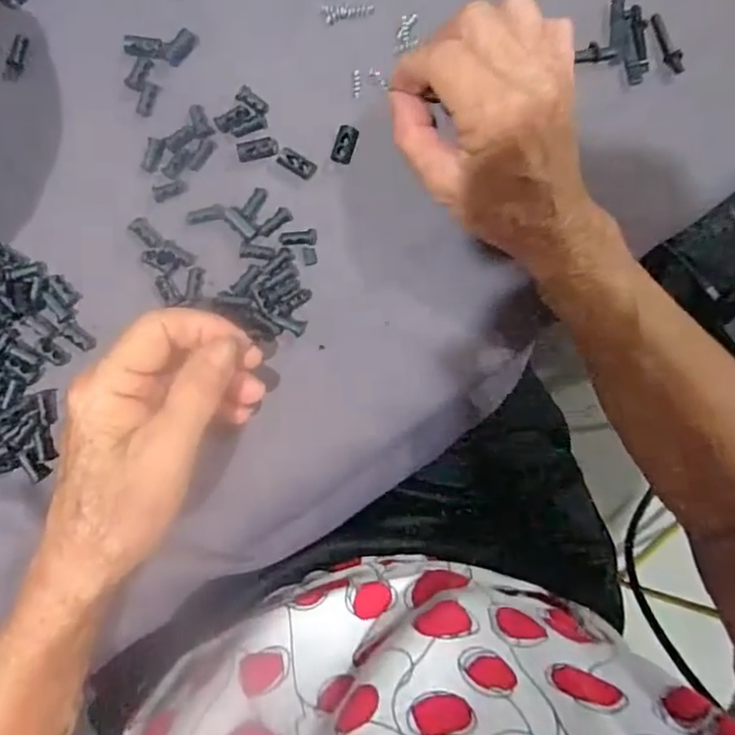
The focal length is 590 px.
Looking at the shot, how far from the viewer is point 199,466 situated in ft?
0.923

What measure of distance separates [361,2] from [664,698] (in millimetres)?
339

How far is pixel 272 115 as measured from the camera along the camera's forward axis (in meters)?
0.287

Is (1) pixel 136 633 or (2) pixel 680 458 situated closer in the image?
(1) pixel 136 633

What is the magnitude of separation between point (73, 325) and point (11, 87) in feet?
0.402

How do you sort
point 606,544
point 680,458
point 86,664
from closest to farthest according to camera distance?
point 86,664 < point 680,458 < point 606,544

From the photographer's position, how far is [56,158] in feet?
0.871

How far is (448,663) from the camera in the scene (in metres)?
0.283

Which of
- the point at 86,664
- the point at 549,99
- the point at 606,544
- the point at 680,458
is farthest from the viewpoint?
the point at 606,544

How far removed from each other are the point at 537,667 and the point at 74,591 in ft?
0.647

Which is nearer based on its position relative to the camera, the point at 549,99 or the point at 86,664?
the point at 549,99

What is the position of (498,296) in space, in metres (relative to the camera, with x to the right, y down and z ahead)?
(0.062, -0.038, 0.304)

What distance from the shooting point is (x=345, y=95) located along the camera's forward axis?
0.294m

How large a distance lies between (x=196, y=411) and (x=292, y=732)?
15.5 centimetres

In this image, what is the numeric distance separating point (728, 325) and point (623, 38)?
0.265 meters

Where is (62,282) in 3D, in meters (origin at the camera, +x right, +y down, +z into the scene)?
(-0.152, -0.043, 0.270)

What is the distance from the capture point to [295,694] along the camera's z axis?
11.80 inches

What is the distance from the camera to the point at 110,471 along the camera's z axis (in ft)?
0.727

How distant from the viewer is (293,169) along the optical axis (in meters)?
0.287

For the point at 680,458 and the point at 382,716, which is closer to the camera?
the point at 382,716

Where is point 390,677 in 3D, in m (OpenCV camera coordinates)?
(0.006, 0.132, 0.279)

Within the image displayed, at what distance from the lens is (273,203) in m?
0.292

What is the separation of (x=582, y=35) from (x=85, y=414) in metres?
0.319
